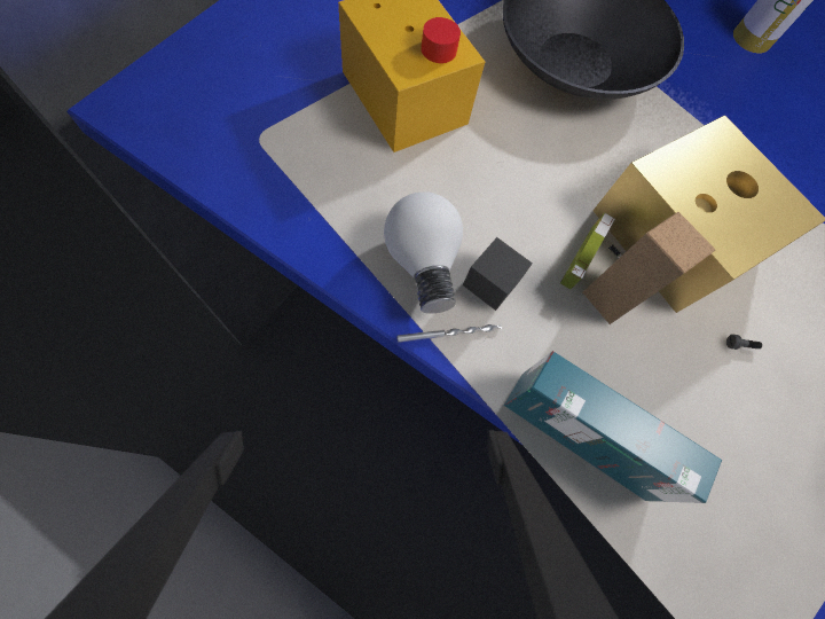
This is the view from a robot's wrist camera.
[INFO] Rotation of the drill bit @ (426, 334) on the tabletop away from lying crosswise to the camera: 8°
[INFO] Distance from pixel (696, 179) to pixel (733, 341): 12.6 cm
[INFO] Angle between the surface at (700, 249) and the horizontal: 0°
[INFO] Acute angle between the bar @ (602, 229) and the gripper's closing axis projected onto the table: 57°
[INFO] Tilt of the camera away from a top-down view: 22°
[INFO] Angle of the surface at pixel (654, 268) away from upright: 0°
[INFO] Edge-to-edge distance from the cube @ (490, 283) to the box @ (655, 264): 5.0 cm
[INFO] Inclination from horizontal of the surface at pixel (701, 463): 0°
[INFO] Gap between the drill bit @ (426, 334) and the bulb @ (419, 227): 1.5 cm
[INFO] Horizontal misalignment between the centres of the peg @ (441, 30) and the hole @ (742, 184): 24.7 cm
